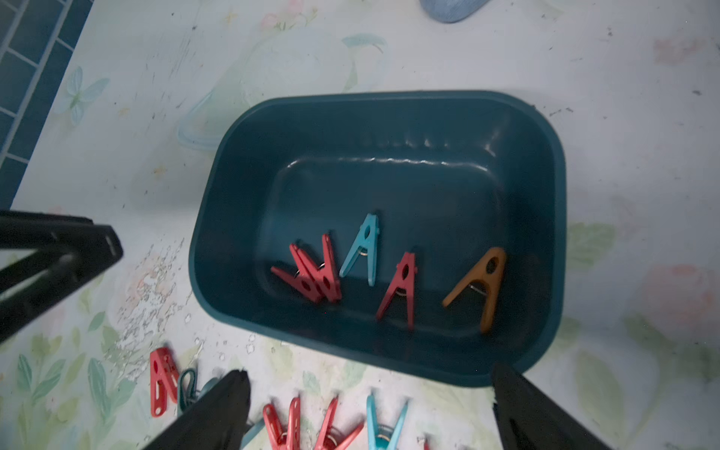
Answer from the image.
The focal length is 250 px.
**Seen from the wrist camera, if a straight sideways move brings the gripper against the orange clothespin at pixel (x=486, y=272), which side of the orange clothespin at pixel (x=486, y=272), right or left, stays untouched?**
right

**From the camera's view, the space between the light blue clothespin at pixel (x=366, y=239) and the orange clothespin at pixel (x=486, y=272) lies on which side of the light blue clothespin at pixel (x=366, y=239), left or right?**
right

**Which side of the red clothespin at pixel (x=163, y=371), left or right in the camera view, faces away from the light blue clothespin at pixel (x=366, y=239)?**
left

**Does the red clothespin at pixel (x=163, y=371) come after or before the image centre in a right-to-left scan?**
after

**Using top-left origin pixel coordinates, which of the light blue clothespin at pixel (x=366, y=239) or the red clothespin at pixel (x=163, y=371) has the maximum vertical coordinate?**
the red clothespin

